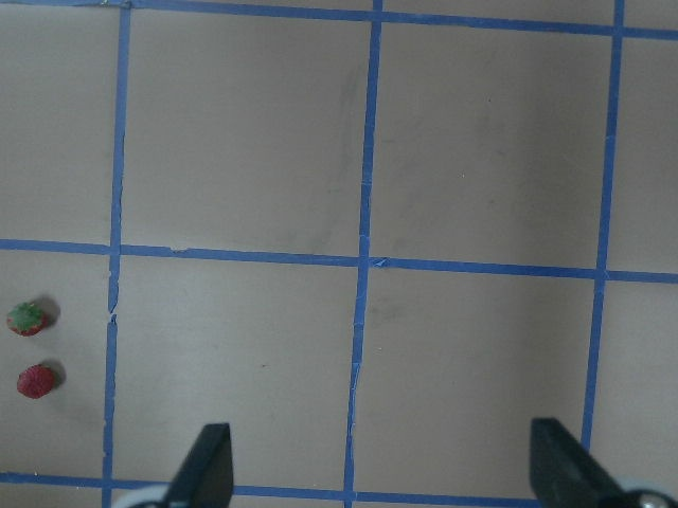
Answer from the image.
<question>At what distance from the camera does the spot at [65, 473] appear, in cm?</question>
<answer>49</answer>
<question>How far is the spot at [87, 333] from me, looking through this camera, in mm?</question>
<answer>489</answer>
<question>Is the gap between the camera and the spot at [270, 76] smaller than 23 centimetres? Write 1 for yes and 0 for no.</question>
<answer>0</answer>
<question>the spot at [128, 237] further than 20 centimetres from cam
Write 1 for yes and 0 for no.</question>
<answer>1</answer>
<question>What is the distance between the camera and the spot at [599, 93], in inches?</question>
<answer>19</answer>
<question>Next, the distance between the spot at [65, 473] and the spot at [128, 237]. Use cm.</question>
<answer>25</answer>
